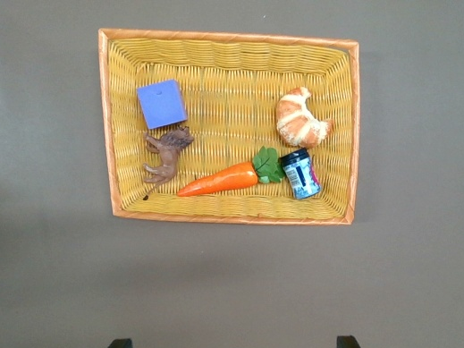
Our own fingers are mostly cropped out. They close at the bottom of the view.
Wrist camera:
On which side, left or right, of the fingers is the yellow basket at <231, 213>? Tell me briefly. Left for the yellow basket at <231, 213>.
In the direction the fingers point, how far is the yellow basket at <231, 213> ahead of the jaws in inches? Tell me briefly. Looks like 16.3 inches.
